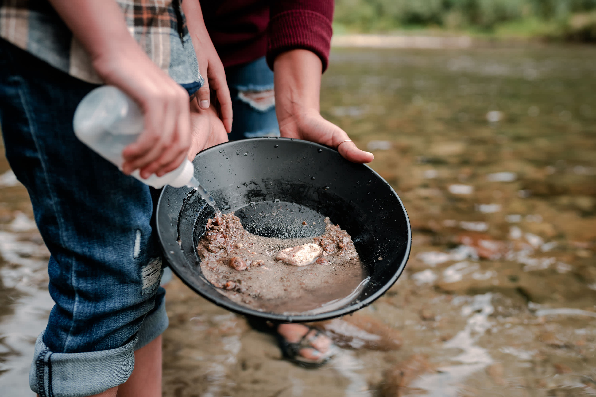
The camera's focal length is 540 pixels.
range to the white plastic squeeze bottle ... 676mm
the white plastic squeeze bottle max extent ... 215mm
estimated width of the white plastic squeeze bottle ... 72mm
